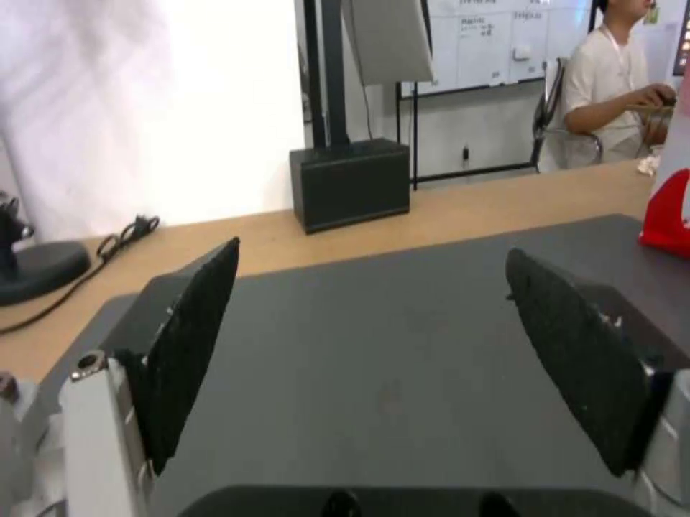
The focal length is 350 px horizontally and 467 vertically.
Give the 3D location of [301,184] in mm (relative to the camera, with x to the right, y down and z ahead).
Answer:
(-71, -93, 578)

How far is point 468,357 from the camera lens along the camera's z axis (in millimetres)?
326

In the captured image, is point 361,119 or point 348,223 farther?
point 361,119

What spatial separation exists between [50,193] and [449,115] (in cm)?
291.1

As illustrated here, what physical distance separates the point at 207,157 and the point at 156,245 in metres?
0.164

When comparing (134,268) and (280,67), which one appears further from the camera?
(280,67)

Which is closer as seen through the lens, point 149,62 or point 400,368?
point 400,368

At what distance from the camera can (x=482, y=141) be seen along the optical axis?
314.7 centimetres

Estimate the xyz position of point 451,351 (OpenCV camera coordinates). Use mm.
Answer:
(103, 67, 335)

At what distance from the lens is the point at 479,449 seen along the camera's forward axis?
0.249 m

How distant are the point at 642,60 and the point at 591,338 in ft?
8.227

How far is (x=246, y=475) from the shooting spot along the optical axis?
0.805ft

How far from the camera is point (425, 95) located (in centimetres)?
278.2

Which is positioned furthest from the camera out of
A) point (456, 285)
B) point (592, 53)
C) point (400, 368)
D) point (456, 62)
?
point (456, 62)

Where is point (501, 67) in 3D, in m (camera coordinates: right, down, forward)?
(1.276, -1.173, 2.834)

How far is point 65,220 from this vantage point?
67.8 cm

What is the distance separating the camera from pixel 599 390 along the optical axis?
8.8cm

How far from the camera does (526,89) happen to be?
121.21 inches

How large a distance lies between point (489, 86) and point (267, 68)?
268.4cm

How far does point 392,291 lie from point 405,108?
2.677 m

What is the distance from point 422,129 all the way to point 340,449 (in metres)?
2.999

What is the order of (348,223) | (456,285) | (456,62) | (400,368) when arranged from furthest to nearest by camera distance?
1. (456,62)
2. (348,223)
3. (456,285)
4. (400,368)

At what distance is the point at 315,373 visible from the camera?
0.322 meters
